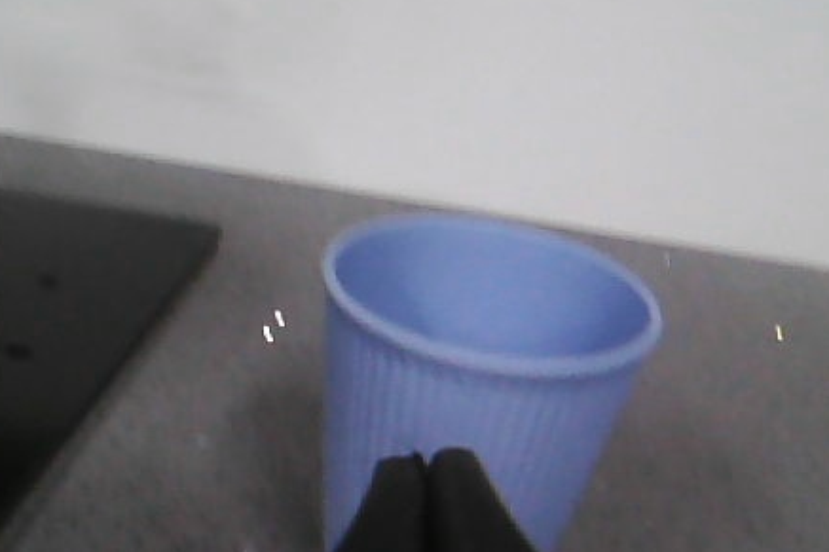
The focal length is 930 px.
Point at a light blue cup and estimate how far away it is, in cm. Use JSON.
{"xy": [494, 338], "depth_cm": 27.5}
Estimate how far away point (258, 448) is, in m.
0.32
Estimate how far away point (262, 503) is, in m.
0.29
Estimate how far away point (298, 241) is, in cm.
47.3
